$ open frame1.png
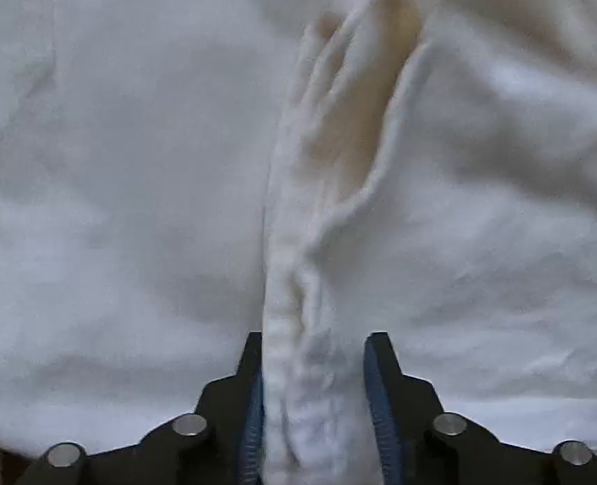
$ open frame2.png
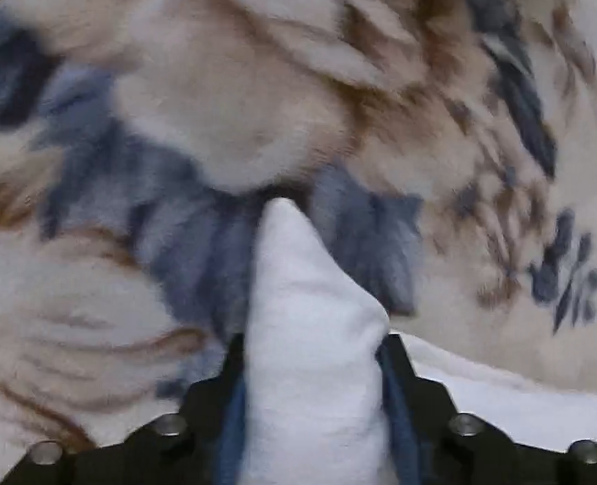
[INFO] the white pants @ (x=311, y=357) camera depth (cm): 10.4
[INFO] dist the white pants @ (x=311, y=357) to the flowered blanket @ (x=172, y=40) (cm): 9.4
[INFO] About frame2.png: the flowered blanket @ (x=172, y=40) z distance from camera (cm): 10.6
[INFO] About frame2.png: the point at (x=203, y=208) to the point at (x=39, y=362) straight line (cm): 6.4
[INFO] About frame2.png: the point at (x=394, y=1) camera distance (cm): 13.9
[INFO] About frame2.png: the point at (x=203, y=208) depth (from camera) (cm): 11.4
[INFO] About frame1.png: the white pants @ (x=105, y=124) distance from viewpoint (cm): 13.4
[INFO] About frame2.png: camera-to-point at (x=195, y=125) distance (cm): 11.1
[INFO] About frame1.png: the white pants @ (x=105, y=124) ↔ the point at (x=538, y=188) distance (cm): 18.5
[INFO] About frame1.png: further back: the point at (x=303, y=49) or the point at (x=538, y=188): point at (x=538, y=188)
